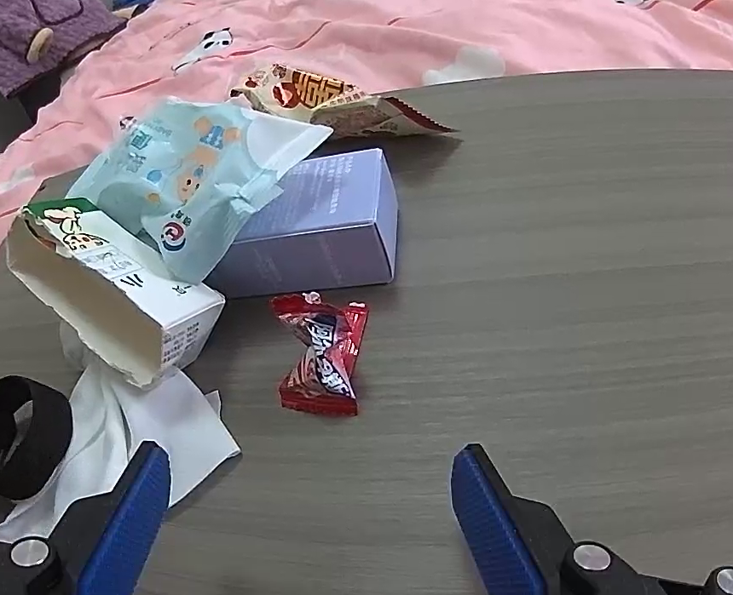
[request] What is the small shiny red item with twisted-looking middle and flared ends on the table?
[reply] A wrapped candy
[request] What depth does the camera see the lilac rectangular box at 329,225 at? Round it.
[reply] I'd say 17 cm.
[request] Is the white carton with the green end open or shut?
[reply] The white carton is open.
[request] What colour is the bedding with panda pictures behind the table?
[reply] The bedding is pink.
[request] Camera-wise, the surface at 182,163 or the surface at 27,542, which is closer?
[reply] The surface at 27,542.
